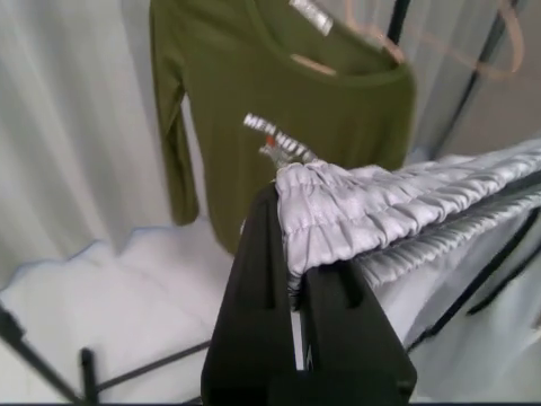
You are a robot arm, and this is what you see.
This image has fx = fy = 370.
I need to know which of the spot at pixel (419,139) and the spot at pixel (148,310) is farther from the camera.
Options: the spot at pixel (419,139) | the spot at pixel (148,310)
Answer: the spot at pixel (419,139)
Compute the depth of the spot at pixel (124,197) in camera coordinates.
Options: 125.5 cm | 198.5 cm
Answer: 125.5 cm
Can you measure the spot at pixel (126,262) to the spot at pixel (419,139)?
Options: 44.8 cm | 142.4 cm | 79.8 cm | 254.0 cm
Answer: 142.4 cm
